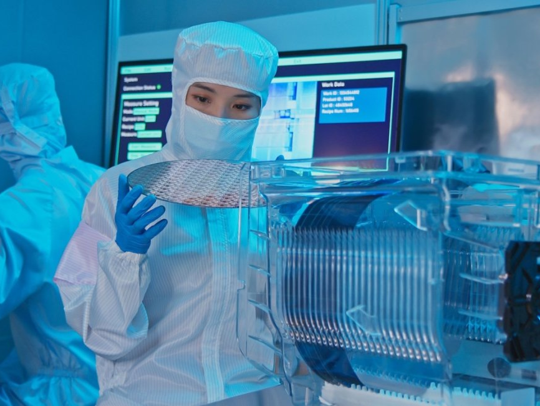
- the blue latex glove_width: 0.09 metres
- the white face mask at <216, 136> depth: 2.27 metres
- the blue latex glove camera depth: 2.01 metres
